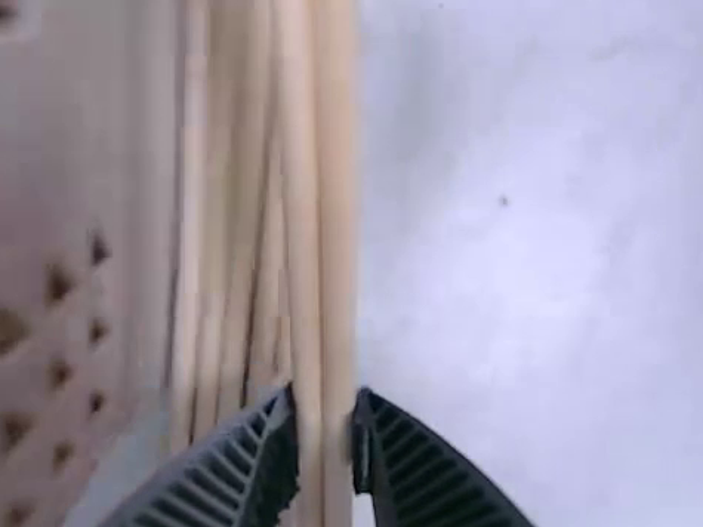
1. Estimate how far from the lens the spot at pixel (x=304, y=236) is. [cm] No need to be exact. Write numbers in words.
thirteen centimetres
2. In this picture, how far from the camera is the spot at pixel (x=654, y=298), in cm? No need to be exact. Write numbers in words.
fifteen centimetres
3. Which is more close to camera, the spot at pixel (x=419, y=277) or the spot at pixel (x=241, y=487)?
the spot at pixel (x=241, y=487)
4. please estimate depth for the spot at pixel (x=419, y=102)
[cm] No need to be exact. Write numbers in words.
thirteen centimetres
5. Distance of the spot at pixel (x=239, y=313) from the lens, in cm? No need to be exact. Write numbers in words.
fourteen centimetres
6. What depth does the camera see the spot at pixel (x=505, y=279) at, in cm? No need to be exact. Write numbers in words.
fifteen centimetres
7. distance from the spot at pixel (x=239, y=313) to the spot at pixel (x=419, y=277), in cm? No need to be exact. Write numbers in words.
four centimetres
